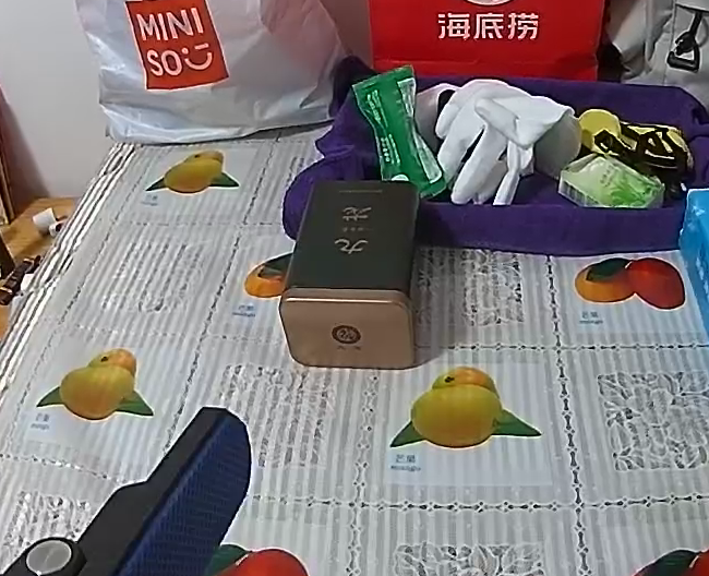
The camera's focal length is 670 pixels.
Of the surface at (x=566, y=196) and the surface at (x=530, y=399), which lies nearer to the camera?

the surface at (x=530, y=399)

Give me the depth of the surface at (x=374, y=499). A rough figure will do.

368 mm

Depth estimate for the surface at (x=668, y=268), please. A rough figure will do.

468 mm

So how far is the surface at (x=252, y=184) from the surface at (x=530, y=399)? A rough figure will do.

318 mm

What depth would a depth sensor at the camera report for the surface at (x=578, y=88)? A rough figure will do.

608 mm

